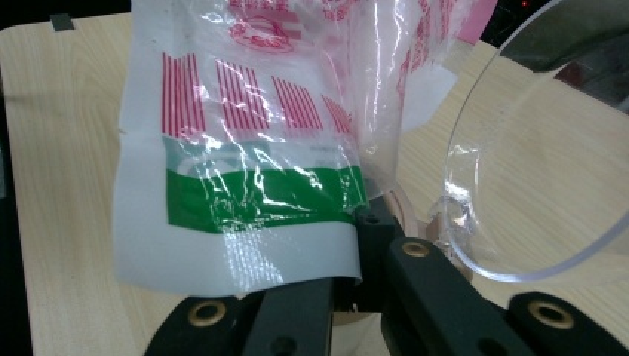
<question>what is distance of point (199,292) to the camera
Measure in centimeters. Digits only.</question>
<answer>6.6</answer>
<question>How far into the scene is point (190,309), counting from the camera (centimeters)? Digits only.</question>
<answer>6.1</answer>
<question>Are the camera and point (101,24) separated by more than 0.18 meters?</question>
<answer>yes</answer>
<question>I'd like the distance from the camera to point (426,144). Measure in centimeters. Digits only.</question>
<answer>31.5</answer>
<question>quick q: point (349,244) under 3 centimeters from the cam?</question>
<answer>no</answer>
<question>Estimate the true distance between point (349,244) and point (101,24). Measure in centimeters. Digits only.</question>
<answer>48.7</answer>
